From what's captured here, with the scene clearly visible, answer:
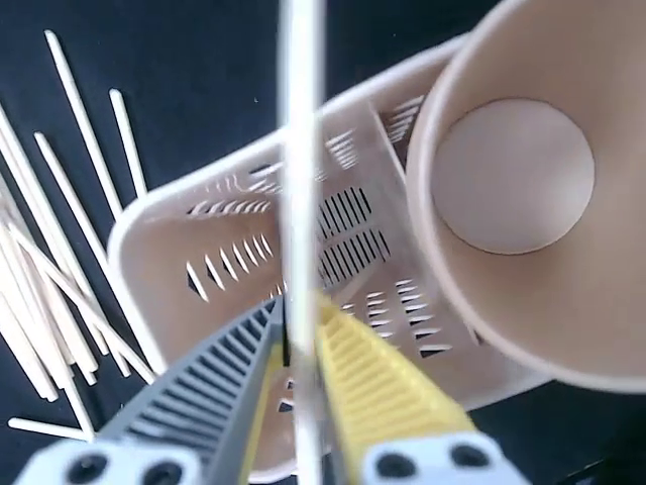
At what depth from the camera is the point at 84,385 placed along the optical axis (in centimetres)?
29.8

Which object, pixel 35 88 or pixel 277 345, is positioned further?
pixel 35 88

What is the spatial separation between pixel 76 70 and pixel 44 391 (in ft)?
0.672

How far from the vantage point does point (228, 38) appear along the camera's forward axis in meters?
0.272

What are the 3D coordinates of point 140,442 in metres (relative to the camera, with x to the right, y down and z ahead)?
(-0.029, 0.035, 0.079)

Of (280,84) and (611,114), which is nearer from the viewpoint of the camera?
(611,114)

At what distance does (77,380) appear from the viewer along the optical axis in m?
0.298

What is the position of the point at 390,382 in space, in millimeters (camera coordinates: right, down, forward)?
(16, 30, 95)

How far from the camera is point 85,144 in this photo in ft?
0.927

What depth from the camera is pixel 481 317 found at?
3.56 inches

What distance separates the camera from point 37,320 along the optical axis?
0.296 meters

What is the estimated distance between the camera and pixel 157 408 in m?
0.087

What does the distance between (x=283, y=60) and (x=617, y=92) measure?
18.1 centimetres

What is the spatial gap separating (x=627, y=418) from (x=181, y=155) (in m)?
0.307

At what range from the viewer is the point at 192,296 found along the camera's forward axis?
5.82 inches

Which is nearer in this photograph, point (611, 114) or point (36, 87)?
point (611, 114)

